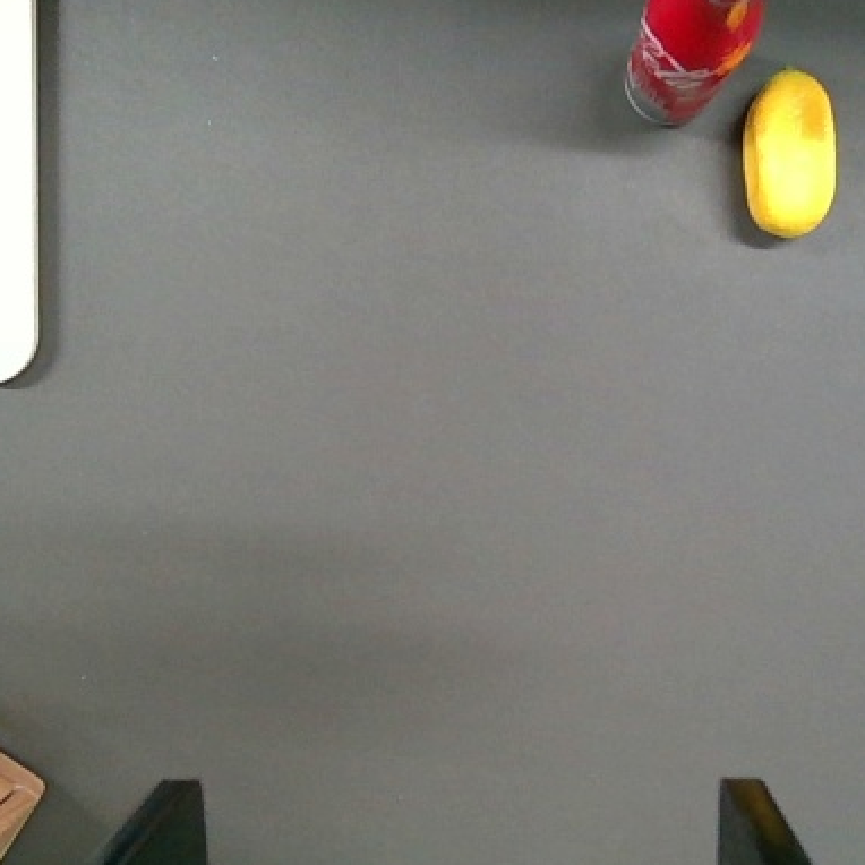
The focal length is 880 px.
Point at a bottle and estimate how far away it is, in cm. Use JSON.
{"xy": [705, 7], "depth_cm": 36.0}
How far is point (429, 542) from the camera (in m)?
0.551
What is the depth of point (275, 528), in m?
0.552
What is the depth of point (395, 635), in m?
0.563
